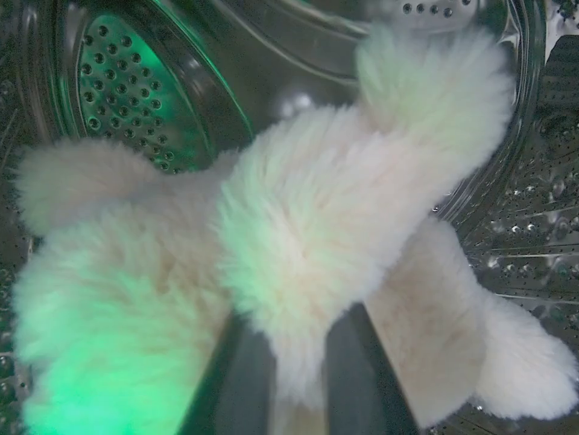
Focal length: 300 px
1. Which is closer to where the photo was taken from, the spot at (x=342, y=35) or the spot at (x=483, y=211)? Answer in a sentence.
Looking at the spot at (x=342, y=35) and the spot at (x=483, y=211), the camera sits closer to the spot at (x=342, y=35).
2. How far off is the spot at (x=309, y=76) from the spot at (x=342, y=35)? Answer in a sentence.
A straight line from the spot at (x=342, y=35) to the spot at (x=309, y=76) would be 52 mm long.
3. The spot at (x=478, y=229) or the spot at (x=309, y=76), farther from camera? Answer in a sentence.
In this photo, of the spot at (x=478, y=229) and the spot at (x=309, y=76), the more distant one is the spot at (x=478, y=229).
